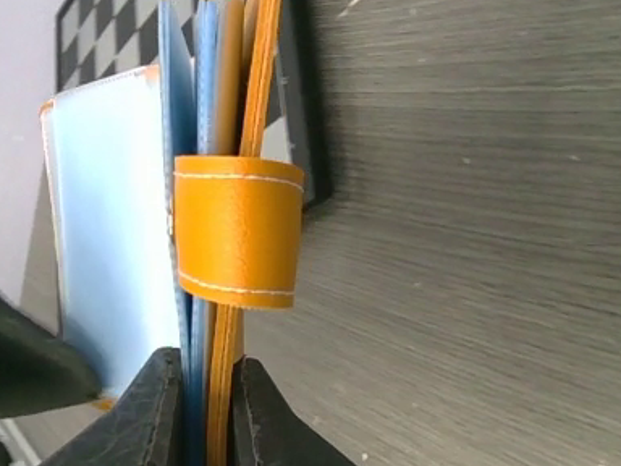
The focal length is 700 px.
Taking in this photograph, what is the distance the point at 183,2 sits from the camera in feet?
1.464

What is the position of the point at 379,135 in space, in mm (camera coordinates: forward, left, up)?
(326, -30, 44)

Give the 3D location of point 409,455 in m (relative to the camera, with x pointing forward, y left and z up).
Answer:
(0.285, -0.040, -0.091)

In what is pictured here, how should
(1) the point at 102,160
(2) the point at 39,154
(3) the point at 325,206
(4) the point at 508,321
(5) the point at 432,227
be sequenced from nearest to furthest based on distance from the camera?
(1) the point at 102,160 → (4) the point at 508,321 → (5) the point at 432,227 → (3) the point at 325,206 → (2) the point at 39,154

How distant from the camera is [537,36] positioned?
10.73 inches

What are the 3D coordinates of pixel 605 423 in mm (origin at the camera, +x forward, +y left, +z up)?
(229, -92, -61)

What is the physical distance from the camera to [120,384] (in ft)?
0.648

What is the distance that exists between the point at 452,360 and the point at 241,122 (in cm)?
18.1

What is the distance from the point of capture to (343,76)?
1.155ft

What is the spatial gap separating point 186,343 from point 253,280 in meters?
0.019

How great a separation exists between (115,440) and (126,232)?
0.113 metres

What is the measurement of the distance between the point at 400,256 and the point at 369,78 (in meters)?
0.088

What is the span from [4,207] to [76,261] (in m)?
0.571

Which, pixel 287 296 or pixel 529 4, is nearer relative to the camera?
pixel 287 296

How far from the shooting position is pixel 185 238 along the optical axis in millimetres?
114

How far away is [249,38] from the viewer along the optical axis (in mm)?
124

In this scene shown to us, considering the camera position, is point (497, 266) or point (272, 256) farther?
point (497, 266)

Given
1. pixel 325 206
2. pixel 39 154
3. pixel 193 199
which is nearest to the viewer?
pixel 193 199

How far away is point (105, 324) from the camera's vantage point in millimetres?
201

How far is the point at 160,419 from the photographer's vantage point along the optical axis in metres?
0.100

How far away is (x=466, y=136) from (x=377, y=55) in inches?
2.77

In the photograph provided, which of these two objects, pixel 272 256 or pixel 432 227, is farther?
pixel 432 227

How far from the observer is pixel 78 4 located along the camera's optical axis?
0.604 m
